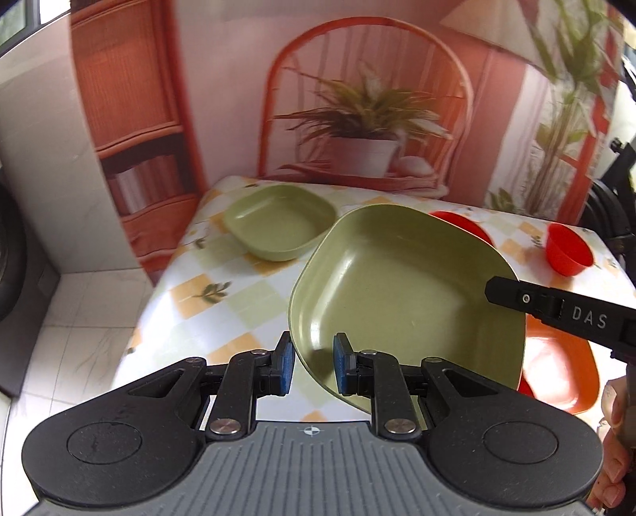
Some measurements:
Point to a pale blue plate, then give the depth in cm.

No pale blue plate visible.

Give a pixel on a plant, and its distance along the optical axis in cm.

[357, 131], 53.6 centimetres

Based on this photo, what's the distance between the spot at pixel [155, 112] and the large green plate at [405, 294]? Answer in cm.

52.3

